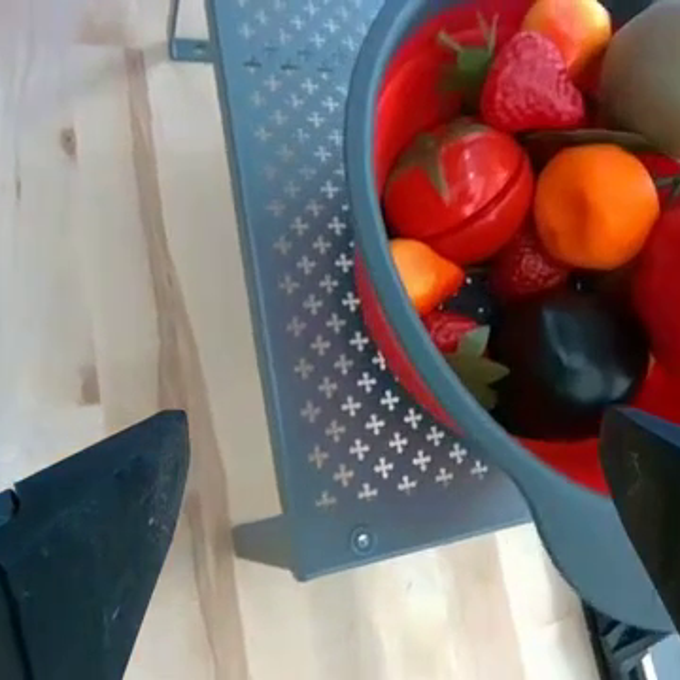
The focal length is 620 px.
Question: If the camera swivels sideways, in which direction, right or left, is the dark plum lost before it is ever centred?
Answer: Left.

Question: To move the dark plum onto the spot of the kiwi by the shortest path, which way does it go in the image, left or right?
Answer: Right.

Question: Which direction, right or left, would the kiwi travel in this view if relocated to the gripper's other side?
Answer: Left.

